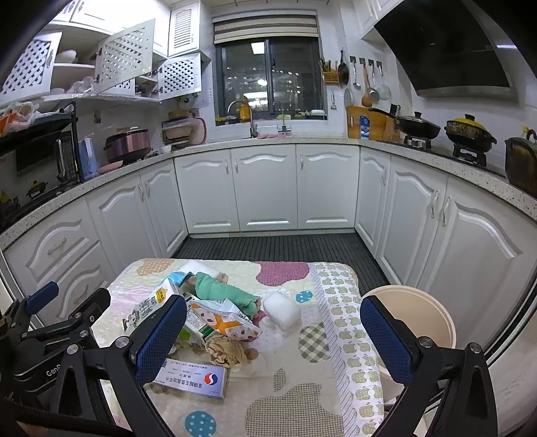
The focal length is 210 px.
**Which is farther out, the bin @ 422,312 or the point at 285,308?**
bin @ 422,312

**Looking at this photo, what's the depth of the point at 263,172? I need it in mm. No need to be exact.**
1412

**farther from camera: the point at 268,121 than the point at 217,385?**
Yes

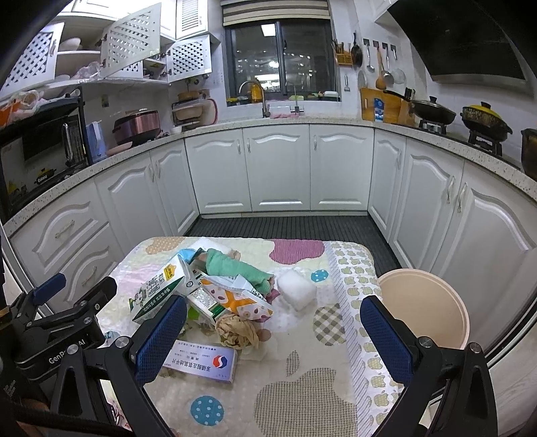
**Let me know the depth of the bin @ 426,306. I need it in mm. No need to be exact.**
408

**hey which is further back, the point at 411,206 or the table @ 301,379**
point at 411,206

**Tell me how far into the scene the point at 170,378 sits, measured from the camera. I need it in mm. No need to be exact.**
206

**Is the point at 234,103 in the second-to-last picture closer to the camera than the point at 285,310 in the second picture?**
No

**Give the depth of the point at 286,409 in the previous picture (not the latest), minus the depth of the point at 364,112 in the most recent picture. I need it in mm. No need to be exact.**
-1072

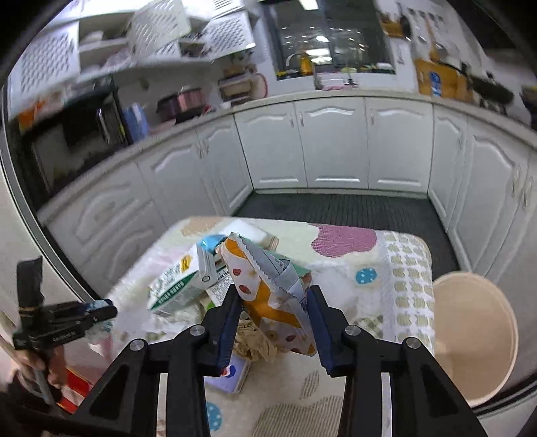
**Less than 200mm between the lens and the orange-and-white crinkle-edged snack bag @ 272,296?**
Yes

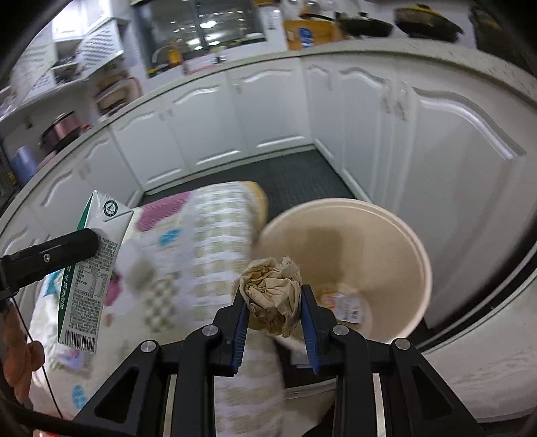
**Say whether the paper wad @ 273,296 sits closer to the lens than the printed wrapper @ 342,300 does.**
Yes

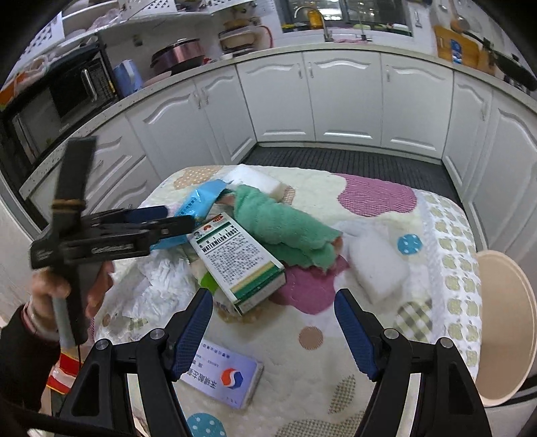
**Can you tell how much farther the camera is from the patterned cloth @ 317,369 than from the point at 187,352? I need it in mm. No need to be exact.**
68

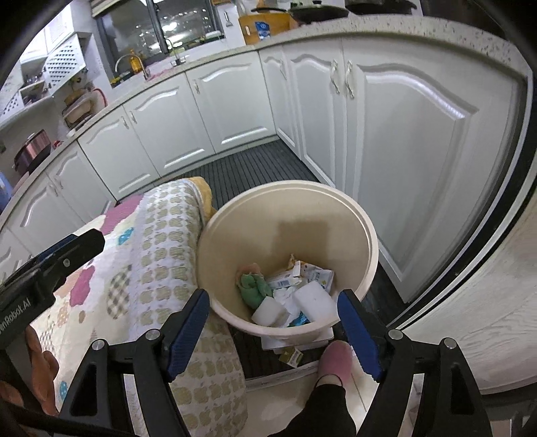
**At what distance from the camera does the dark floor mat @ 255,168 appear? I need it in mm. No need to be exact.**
1227

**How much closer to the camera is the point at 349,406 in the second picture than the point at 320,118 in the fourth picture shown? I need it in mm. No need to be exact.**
871

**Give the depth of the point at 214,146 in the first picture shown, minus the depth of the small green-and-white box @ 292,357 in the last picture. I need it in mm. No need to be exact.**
822

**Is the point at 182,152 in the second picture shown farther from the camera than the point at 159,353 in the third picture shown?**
Yes

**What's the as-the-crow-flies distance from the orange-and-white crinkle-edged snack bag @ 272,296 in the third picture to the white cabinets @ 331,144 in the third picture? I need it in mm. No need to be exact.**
1368

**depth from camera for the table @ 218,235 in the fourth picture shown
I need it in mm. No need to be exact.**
245

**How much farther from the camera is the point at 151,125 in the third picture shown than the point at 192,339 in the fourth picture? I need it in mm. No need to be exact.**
1029

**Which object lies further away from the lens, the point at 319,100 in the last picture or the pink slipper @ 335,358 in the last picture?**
point at 319,100 in the last picture

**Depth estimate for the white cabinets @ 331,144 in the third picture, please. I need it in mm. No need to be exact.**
1229

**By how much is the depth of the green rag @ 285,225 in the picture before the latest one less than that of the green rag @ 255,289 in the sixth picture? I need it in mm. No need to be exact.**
223

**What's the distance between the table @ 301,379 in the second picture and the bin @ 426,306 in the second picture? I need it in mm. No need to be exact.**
422

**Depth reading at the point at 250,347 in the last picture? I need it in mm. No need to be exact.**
602

